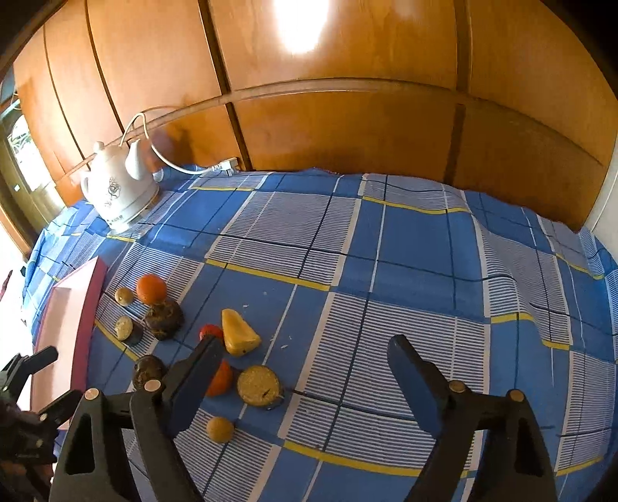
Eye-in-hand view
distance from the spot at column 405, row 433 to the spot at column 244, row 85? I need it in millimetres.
509 millimetres

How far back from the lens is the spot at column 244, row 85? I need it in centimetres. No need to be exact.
31 centimetres

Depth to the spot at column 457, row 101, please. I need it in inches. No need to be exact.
9 inches

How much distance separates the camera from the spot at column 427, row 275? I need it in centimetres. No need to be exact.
23 centimetres

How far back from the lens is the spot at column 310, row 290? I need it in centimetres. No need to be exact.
25 centimetres

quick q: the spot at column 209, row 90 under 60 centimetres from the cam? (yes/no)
yes

